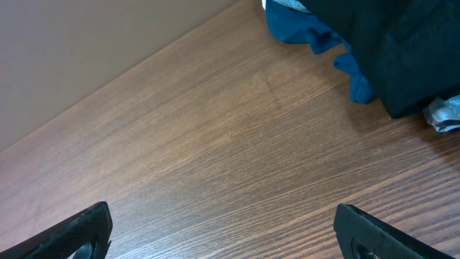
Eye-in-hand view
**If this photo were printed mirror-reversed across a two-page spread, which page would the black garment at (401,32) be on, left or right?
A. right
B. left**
B. left

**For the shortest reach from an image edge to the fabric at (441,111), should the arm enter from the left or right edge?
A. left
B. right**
B. right

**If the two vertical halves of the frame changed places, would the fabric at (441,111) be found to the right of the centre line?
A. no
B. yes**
A. no

